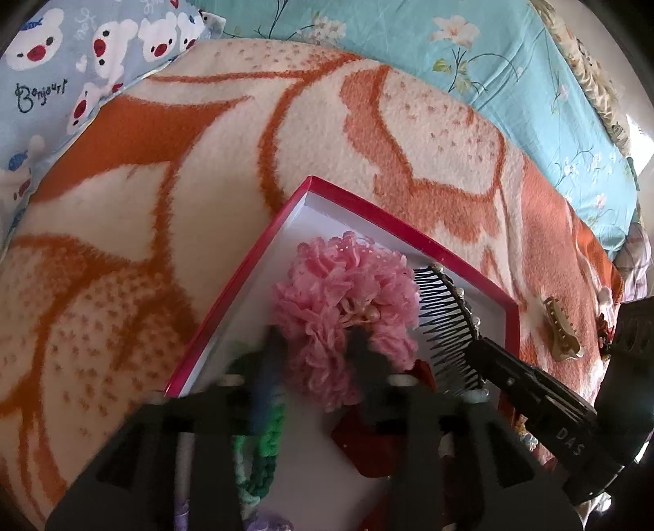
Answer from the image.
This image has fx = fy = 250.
> Figure out the depth difference between the spot at pixel x=307, y=152 and the closer green scrunchie at x=262, y=445
Give it in centimetres. Roughly is fine. Digits only.
11
> In this picture, how far from the camera is the pink ruffled scrunchie at x=348, y=286? Give it in centimetres. Roughly is fine. Digits only.
12
> Depth-wise, the spot at pixel x=254, y=230 or the red box at x=229, y=294: which comes first?
red box at x=229, y=294
> Of the spot at pixel x=256, y=86 and the spot at pixel x=384, y=281, which has the smaller depth?
spot at pixel x=384, y=281
